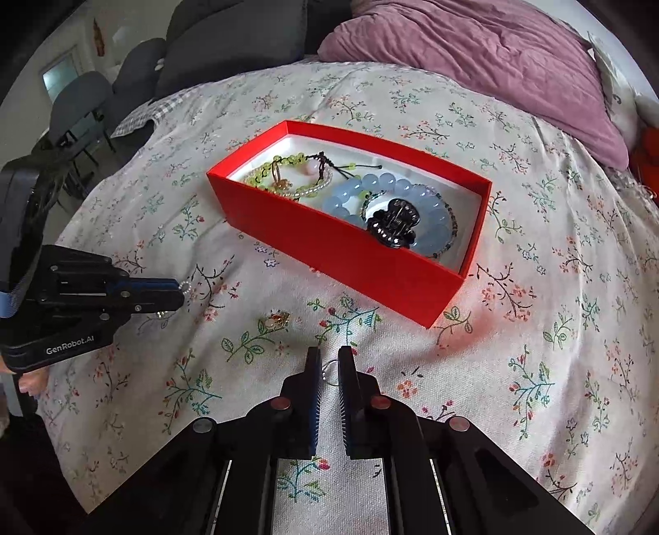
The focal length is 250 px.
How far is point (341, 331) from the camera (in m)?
0.146
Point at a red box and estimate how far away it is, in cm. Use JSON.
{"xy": [408, 283], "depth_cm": 12.4}
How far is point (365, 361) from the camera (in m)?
0.136
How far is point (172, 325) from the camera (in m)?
0.157
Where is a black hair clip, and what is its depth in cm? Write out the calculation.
Pixel: (390, 225)
Edge pixels: (382, 210), (414, 241)
Apparent span = sqrt((414 - 382)^2 + (241 - 210)^2) = 45 px
Real span ≈ 2.1 cm
Distance = focal length * real span / apparent span = 250 * 2.1 / 45 = 11.7 cm
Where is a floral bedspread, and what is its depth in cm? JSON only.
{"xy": [543, 348], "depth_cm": 12.3}
